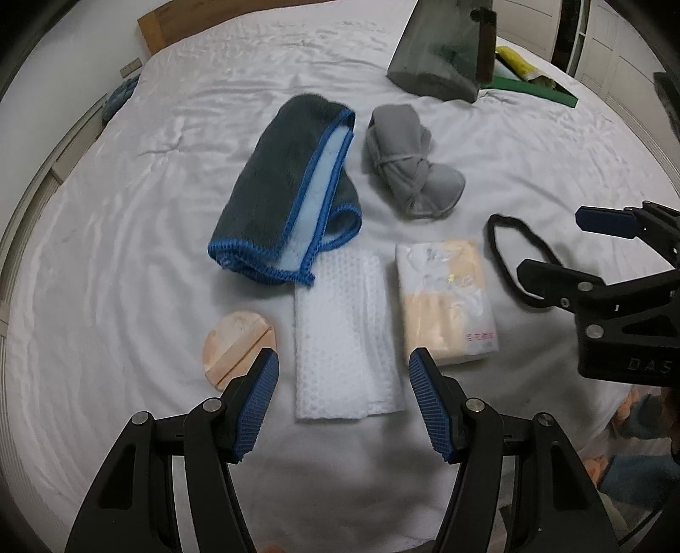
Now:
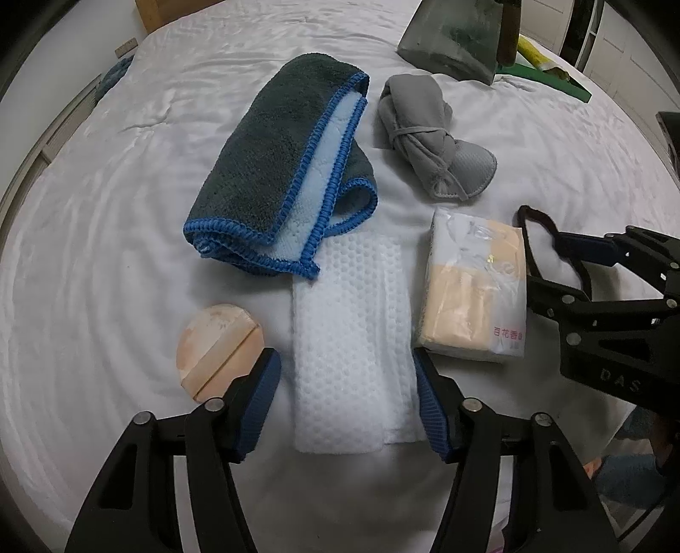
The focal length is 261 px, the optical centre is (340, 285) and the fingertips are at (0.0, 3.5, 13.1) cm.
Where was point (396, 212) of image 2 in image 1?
[377, 230]
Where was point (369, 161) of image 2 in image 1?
[355, 188]
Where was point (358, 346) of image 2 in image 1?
[346, 335]
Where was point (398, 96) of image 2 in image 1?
[381, 127]
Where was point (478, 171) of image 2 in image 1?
[447, 191]
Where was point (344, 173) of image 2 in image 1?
[333, 199]
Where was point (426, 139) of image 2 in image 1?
[402, 166]
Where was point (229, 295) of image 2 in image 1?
[246, 302]
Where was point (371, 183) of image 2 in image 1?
[356, 207]
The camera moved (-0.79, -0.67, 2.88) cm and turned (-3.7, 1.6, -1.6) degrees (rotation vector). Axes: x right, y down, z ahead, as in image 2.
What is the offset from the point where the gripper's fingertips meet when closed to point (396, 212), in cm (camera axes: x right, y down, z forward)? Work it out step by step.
Same point in image 1: (377, 230)
Lens distortion: too large to triangulate
Depth by eye ≈ 12.6 cm
Right of the camera ≈ 2.8 cm
Down from the camera ≈ -3.7 cm
From the fingertips = (right, down, depth) - fingertips = (2.8, -3.7, 12.6) - (0.0, 3.5, 13.1) = (2.8, -7.2, -0.5) cm
Between the fingers? no
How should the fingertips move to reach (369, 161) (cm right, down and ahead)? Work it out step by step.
Same point in image 1: (355, 188)
Lens distortion: small
Corrected for the turn = (355, 188) rotated by (3.7, -1.6, 1.6) degrees = (351, 169)
Disparity in x = 351 - 369 = -18 px
Pixels from centre = 351 - 340 = 11 px
Depth = (focal length × move right - pixels from centre × move ahead) / disparity = (261 × (-0.79) - 11 × 2.88) / (-18) = (-206.19 - 31.68) / (-18) = -237.87 / (-18) = 13.2 cm
Right of the camera ≈ 1.6 cm
Down from the camera ≈ -6.8 cm
From the fingertips = (right, down, depth) - fingertips = (1.6, -6.8, 13.2) - (0.0, 3.5, 13.1) = (1.6, -10.3, 0.1) cm
Between the fingers? no
